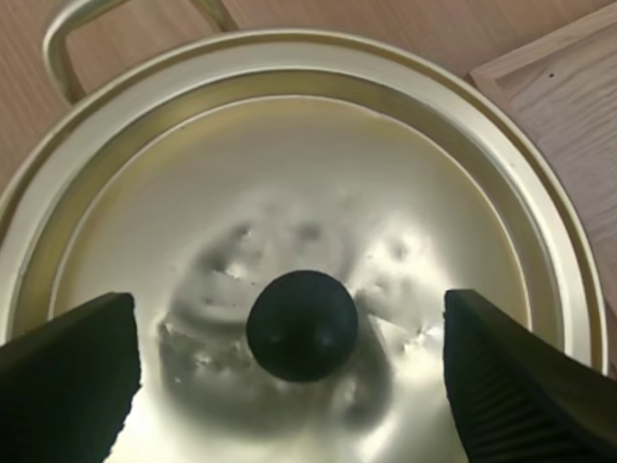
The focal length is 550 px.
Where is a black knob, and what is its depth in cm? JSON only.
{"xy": [302, 331], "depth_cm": 11.8}
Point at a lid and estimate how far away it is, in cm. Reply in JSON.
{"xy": [249, 158], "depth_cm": 15.8}
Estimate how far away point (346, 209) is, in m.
0.155
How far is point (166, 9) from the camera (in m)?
0.241
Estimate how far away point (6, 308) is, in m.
0.139
